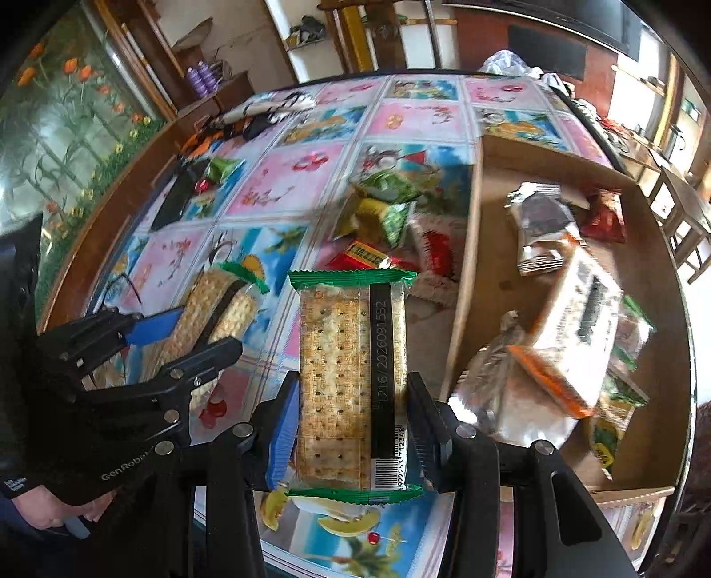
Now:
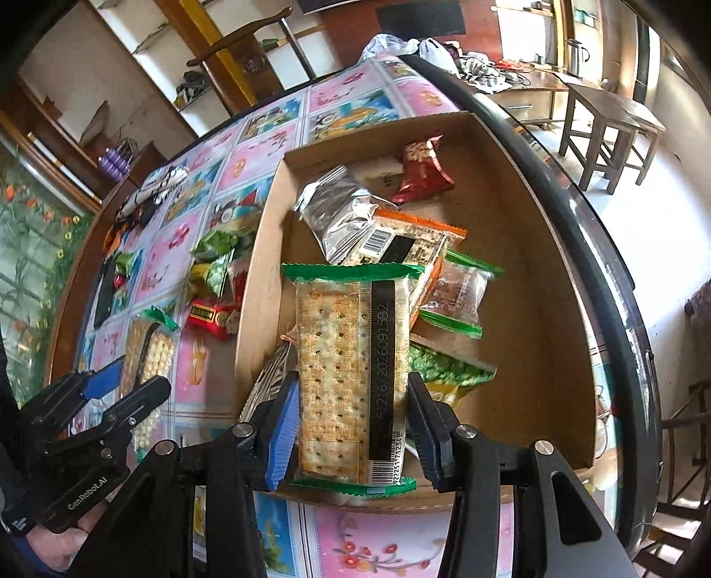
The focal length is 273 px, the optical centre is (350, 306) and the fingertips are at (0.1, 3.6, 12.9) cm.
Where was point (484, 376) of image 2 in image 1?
[640, 402]
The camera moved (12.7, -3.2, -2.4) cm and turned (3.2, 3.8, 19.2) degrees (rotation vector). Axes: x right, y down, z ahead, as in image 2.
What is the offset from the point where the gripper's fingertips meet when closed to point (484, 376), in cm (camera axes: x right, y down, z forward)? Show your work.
Match in image 1: (640, 402)
Lens distortion: too large to triangulate
Estimated depth ≈ 12.5 cm
Right of the camera ≈ 6.9 cm
Down from the camera ≈ 3.6 cm
From the fingertips = (right, down, depth) - fingertips = (6.9, 3.6, 12.5) - (0.1, 3.6, 12.9) = (6.8, 0.0, -0.4) cm
Would the fingertips close on that exact spot? no
